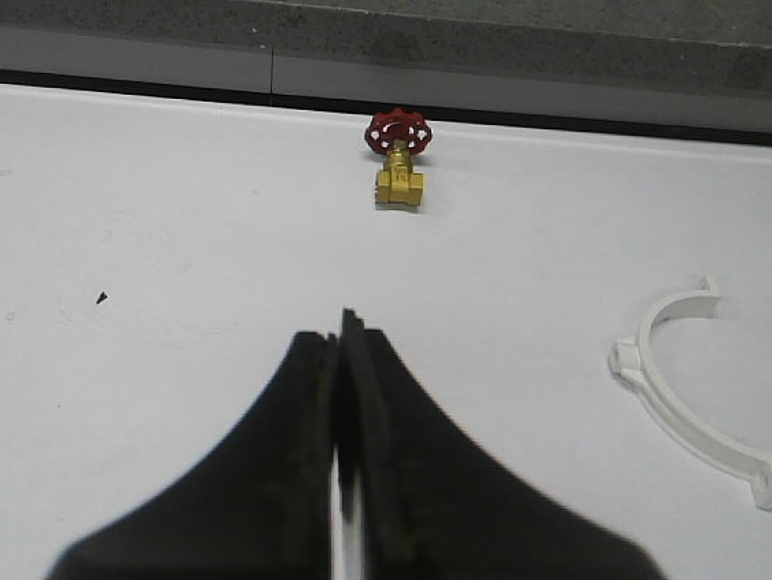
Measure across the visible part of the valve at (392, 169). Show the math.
Real size ~ 7.3 cm
Opposite edges: (387, 202), (402, 110)
Size in the image = sqrt((402 - 387)**2 + (202 - 110)**2) = 93 px
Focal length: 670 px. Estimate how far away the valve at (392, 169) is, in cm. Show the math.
Distance from the camera = focal length * real size / size in the image = 670 * 7.3 / 93 = 52.6 cm
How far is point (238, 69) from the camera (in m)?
0.57
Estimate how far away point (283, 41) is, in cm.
54.9
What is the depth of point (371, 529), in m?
0.07
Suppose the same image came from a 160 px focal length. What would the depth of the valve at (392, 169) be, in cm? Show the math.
Distance from the camera = focal length * real size / size in the image = 160 * 7.3 / 93 = 12.6 cm
